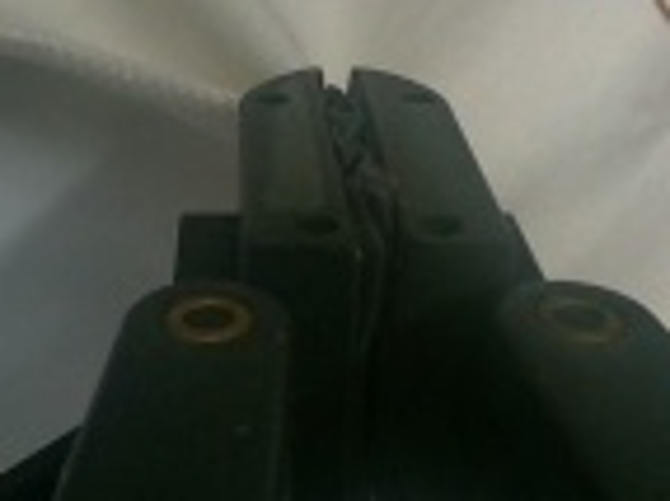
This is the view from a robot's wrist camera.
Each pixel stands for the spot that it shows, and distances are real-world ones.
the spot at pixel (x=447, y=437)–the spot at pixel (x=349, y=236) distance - 18 mm
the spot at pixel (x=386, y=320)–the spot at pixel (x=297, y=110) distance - 30 mm
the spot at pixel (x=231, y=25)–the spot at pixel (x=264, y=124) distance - 41 mm
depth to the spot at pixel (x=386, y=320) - 84 mm
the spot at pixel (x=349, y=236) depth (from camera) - 83 mm
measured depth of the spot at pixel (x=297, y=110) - 105 mm
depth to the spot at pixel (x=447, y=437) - 85 mm
